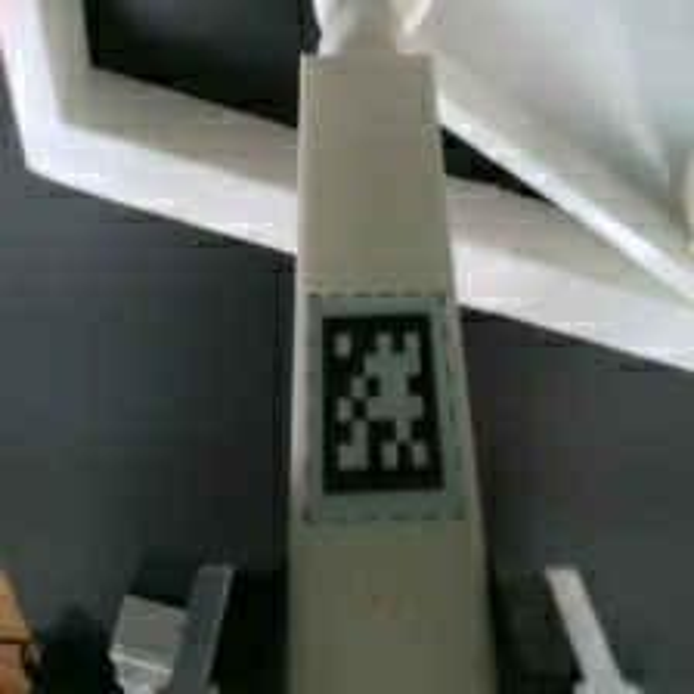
Of the spot at pixel x=103, y=128 and the spot at pixel x=590, y=497, which is a longer way from the camera?
A. the spot at pixel x=103, y=128
B. the spot at pixel x=590, y=497
Answer:
B. the spot at pixel x=590, y=497
i need the depth for the spot at pixel x=97, y=339
A. 66.6 cm
B. 31.7 cm
Answer:
B. 31.7 cm
what is distance between the spot at pixel x=63, y=54 and the spot at pixel x=590, y=497
A. 56.1 cm
B. 33.7 cm
Answer:
B. 33.7 cm
Depth to the spot at pixel x=63, y=54, please.
A. 21.9 cm
B. 5.2 cm
C. 10.6 cm
Answer:
A. 21.9 cm
how far apart the spot at pixel x=57, y=187 and the spot at pixel x=153, y=580
A. 14.6 cm
B. 23.4 cm
Answer:
B. 23.4 cm
Is the spot at pixel x=224, y=137 more distant from the camera than 10 cm?
A. Yes
B. No
Answer:
A. Yes
From the camera's point of view, which is nearer: the spot at pixel x=153, y=580 or the spot at pixel x=57, y=187?
A. the spot at pixel x=153, y=580
B. the spot at pixel x=57, y=187
Answer:
B. the spot at pixel x=57, y=187
how far is the spot at pixel x=103, y=128 from the spot at pixel x=224, y=137 in real life
A. 11.0 cm
B. 5.2 cm
Answer:
B. 5.2 cm
